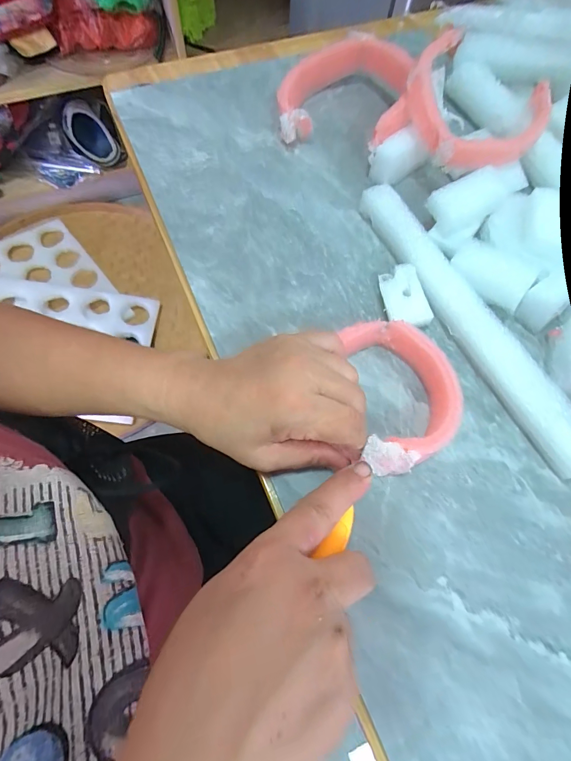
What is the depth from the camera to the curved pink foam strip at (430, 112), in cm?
29.3
